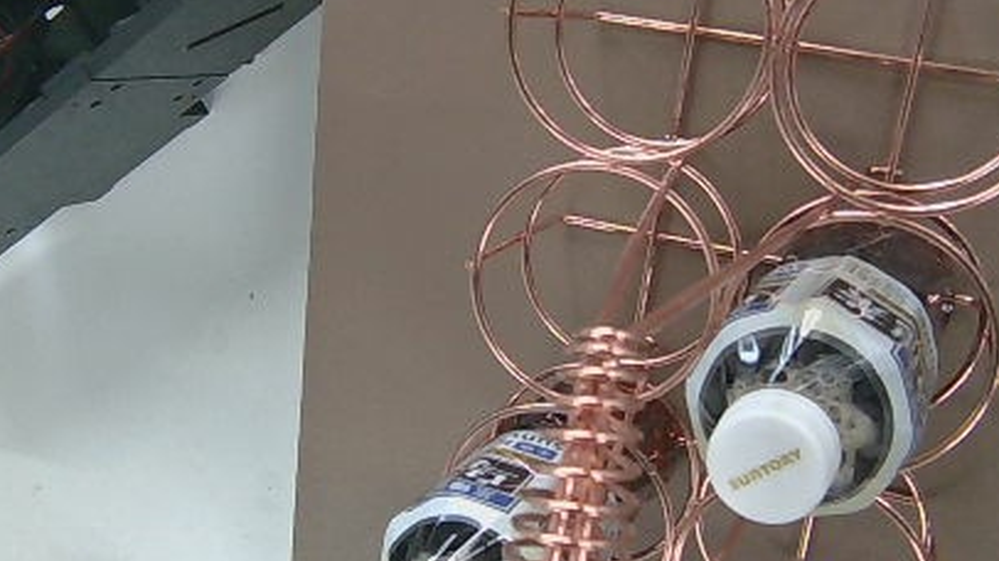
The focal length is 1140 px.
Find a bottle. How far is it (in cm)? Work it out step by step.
Location: (810, 387)
Opposite edges: (738, 305), (919, 444)
Size in the image = √((919 - 738)² + (444 - 305)²) = 228 px
Physical size ≈ 6.1 cm
Depth = focal length × physical size / size in the image = 1140 × 6.1 / 228 = 30.5 cm
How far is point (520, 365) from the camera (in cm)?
52.2
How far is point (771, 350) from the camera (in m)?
0.309
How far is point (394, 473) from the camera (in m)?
0.554
